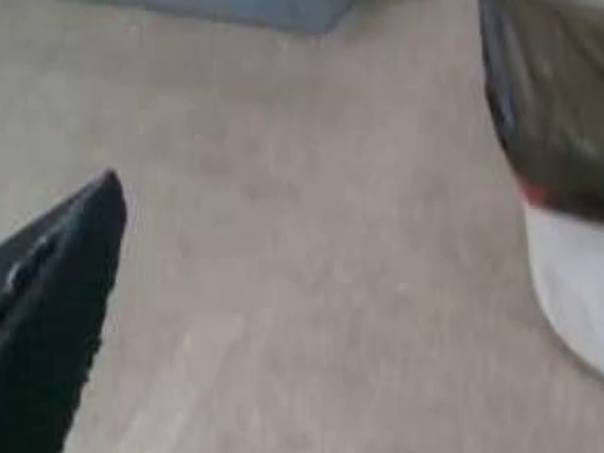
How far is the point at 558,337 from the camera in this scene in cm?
57.3

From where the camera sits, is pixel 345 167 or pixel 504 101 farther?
pixel 345 167

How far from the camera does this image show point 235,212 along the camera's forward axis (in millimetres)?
748

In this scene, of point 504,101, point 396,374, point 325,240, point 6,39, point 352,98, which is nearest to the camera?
point 504,101

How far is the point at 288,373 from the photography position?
0.615m

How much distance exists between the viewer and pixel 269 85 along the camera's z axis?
34.13 inches

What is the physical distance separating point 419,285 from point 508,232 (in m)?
0.089

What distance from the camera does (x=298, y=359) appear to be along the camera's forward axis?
621mm

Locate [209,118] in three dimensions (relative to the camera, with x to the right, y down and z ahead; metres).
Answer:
(-0.101, -0.091, 0.846)

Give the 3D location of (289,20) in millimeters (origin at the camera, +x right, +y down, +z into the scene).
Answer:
(-14, -189, 922)

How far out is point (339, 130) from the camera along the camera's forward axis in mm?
796

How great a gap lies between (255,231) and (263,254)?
2.8cm

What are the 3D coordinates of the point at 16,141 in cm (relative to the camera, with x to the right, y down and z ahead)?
(-31.6, -7.2, 86.9)

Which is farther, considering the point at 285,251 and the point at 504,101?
the point at 285,251

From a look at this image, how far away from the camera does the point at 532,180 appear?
46.2 cm

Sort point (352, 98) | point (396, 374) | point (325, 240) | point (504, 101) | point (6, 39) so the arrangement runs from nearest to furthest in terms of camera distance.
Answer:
point (504, 101) → point (396, 374) → point (325, 240) → point (352, 98) → point (6, 39)

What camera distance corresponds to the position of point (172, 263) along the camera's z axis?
0.710m

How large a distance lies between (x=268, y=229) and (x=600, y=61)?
0.394 meters

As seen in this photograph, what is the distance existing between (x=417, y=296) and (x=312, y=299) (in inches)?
3.59

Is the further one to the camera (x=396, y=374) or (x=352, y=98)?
(x=352, y=98)

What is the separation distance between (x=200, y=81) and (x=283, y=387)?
1.225 ft

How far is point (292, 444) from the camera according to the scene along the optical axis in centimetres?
57.4

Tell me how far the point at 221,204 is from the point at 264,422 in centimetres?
21.7
